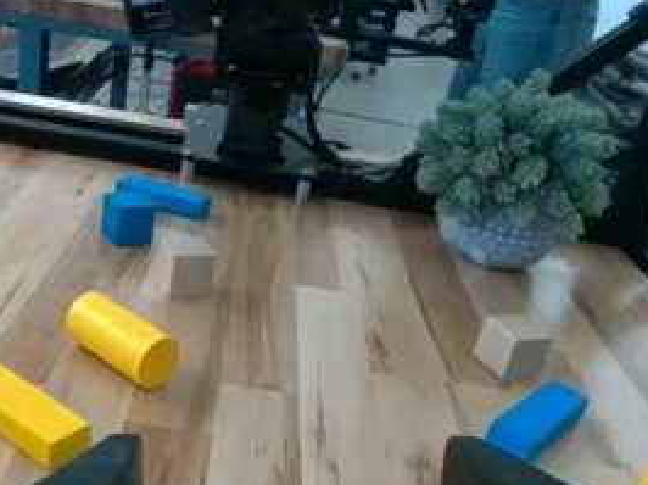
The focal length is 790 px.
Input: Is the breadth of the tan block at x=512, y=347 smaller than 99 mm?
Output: yep
